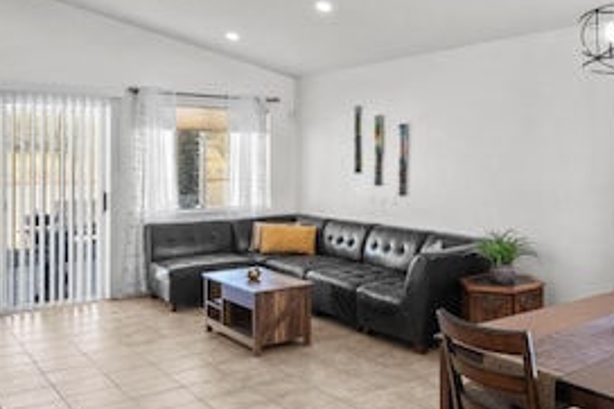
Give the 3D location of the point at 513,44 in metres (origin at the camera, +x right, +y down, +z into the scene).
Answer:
(1.71, -1.34, 5.04)

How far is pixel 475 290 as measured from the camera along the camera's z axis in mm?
4723

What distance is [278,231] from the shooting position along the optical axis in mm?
7316

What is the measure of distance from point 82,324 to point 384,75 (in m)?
3.59

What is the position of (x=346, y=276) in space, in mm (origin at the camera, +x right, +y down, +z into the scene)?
(390, 634, 5832)

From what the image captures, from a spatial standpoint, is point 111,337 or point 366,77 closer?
point 111,337

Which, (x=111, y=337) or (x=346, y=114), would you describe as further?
(x=346, y=114)

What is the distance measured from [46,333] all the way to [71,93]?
2.31 m

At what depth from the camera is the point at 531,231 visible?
16.4 feet

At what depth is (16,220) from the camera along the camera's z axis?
6.80m

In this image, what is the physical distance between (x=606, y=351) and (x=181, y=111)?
19.7ft

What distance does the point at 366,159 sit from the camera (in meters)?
7.02

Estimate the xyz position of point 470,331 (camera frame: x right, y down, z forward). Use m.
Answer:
(0.54, 0.41, 2.05)

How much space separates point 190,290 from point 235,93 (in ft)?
7.89

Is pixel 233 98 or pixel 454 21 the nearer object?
pixel 454 21

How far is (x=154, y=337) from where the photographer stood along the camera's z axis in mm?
5730

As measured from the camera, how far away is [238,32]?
22.0 feet

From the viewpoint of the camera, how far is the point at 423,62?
6089 millimetres

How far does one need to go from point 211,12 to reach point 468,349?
15.9 feet

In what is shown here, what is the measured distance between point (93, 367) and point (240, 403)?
1.38 metres

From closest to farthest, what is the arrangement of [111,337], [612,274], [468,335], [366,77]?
[468,335] → [612,274] → [111,337] → [366,77]

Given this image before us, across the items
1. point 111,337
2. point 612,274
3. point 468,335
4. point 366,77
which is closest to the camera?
point 468,335

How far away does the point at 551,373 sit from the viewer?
208 centimetres
